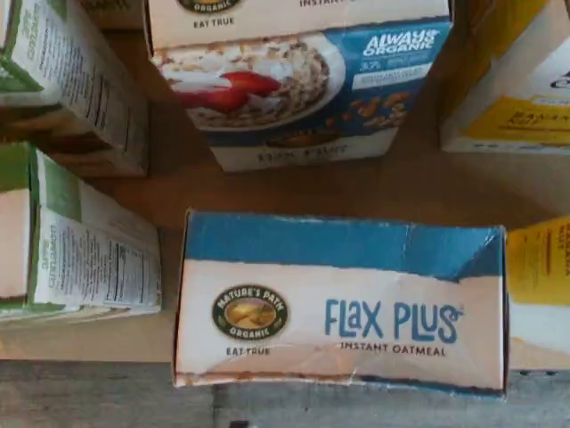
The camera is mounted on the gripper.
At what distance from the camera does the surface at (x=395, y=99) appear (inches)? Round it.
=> 11 in
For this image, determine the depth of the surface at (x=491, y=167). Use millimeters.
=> 418 mm
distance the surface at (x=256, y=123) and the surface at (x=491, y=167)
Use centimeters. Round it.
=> 21 cm
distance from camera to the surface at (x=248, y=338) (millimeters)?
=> 204 mm
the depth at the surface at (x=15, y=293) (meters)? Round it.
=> 0.20 m
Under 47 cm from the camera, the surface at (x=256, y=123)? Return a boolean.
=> True
